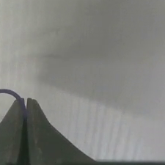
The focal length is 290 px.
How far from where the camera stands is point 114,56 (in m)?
0.158

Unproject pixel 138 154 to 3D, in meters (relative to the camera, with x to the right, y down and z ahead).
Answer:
(0.031, 0.041, 0.175)

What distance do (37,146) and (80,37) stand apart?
87 millimetres

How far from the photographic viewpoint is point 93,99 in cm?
16.8

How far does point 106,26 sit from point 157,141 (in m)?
0.070

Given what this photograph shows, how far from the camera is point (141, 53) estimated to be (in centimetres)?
15.4

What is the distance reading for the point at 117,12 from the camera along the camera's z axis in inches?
5.98

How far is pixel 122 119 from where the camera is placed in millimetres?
169

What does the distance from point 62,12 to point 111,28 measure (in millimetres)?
28

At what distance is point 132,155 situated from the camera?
176 millimetres

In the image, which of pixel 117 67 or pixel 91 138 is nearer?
pixel 117 67

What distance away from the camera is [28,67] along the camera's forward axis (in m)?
0.173

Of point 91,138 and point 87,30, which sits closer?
point 87,30

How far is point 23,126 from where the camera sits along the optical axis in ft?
0.352

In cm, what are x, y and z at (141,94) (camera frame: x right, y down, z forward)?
(3.0, 0.6, 16.0)

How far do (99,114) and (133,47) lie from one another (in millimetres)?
43

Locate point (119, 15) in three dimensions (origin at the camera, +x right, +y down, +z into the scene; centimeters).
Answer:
(1.8, -3.5, 15.2)

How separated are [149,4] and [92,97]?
5.7 centimetres

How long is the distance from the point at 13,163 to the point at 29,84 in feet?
0.356

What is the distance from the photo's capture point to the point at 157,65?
0.154 metres
